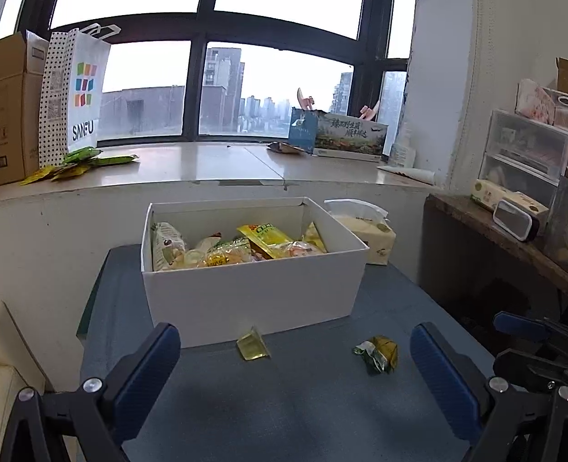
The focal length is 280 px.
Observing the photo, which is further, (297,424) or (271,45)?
(271,45)

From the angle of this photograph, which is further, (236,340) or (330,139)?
(330,139)

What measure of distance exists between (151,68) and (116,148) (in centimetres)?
33.3

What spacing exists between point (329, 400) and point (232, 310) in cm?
15.5

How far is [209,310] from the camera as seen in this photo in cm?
30.7

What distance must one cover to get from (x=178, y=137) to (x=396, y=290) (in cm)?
91.3

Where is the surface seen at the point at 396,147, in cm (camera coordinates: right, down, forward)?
(40.0, -30.3, 91.7)

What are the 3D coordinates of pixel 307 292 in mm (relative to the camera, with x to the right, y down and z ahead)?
(29, 79, 353)

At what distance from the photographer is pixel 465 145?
748mm

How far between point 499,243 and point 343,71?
37.90 inches

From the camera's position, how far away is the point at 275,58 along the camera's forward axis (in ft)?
3.22

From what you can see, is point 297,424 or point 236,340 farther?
point 236,340

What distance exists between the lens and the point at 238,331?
1.112 feet

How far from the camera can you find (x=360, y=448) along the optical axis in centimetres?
21.6

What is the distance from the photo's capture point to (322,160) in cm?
87.0

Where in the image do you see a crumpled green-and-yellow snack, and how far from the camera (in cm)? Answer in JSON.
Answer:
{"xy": [378, 354], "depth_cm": 31.1}

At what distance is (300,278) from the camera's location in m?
0.34

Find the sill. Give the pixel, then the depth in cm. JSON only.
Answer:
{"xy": [220, 165], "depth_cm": 66.1}

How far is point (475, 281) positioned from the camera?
3.829 ft

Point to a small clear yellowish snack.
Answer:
[253,344]
